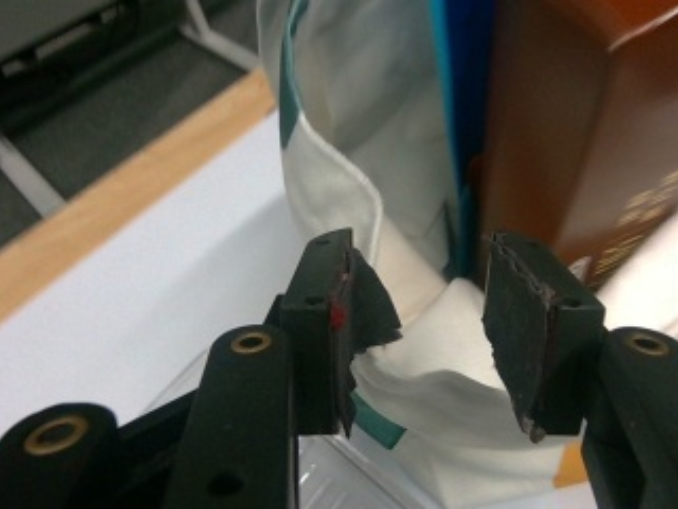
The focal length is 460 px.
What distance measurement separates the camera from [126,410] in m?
0.271

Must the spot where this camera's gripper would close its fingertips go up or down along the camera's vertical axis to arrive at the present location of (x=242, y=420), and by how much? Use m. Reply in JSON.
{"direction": "down", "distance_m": 0.018}

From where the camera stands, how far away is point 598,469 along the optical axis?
0.065 metres

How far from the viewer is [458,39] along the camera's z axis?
14.1cm

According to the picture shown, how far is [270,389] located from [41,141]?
1.799 meters

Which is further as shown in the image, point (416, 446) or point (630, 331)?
point (416, 446)

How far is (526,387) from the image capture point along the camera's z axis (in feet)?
0.259

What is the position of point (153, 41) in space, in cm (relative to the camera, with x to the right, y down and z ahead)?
(-69.4, -80.4, 179.6)

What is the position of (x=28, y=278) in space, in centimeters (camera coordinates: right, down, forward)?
(-23.5, 1.9, 37.0)

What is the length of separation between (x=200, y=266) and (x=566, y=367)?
0.281 metres

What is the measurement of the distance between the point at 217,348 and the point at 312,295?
0.017 metres

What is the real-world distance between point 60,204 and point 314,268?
144.1 cm

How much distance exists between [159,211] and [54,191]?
1.195 metres

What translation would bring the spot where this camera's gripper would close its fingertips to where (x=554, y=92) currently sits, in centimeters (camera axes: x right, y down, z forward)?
(4.0, -4.7, 1.3)

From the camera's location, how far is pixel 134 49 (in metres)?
1.786

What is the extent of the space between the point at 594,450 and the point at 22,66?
217.9cm

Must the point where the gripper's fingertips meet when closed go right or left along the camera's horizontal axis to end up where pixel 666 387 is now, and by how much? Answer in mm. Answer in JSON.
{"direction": "right", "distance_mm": 23}

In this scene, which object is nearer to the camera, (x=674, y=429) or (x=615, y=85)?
(x=674, y=429)

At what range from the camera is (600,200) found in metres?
0.141

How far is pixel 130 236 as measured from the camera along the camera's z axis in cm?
34.9

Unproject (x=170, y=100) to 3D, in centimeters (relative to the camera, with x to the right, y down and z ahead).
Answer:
(-54.7, -50.3, 155.6)

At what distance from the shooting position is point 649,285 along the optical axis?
0.162 m

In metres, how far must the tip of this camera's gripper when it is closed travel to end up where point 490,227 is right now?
0.097

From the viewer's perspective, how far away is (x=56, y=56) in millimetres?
1794

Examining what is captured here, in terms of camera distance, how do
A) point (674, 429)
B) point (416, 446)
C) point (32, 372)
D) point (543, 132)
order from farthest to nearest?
point (32, 372) > point (416, 446) > point (543, 132) > point (674, 429)

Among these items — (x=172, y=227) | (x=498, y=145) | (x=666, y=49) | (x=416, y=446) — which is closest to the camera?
(x=666, y=49)

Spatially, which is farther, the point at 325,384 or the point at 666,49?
the point at 666,49
